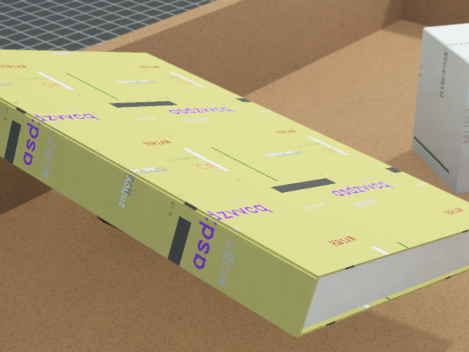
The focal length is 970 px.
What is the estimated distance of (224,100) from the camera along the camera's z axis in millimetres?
518

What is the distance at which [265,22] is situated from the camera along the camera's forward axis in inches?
27.37

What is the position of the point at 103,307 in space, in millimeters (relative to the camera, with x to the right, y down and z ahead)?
(-64, 64, 473)

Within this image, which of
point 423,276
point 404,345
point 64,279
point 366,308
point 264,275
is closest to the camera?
point 264,275

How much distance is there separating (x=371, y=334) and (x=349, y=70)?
331 mm

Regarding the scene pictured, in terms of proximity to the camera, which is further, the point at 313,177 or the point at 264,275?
the point at 313,177

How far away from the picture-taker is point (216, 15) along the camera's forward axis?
65.0 centimetres

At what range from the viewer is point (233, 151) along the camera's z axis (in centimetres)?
43.4

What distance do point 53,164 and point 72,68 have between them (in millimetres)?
109

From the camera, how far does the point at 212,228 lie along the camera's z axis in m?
0.35

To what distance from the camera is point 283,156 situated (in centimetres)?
44.8

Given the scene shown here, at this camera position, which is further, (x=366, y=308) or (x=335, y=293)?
(x=366, y=308)

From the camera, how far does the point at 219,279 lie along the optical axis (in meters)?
0.35

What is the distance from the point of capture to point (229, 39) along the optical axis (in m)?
0.67

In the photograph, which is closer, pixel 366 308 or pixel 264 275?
pixel 264 275

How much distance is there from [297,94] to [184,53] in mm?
107

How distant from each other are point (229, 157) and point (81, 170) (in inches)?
2.72

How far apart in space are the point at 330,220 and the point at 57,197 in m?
0.23

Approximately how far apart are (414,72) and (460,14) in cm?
10.4

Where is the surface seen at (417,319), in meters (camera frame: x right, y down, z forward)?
(0.087, 0.068, 0.465)

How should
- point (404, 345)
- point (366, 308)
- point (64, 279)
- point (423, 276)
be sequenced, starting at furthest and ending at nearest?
point (64, 279)
point (404, 345)
point (423, 276)
point (366, 308)

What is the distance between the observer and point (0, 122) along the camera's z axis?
1.361 feet

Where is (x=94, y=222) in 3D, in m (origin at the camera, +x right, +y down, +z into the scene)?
(-0.078, 0.026, 0.545)
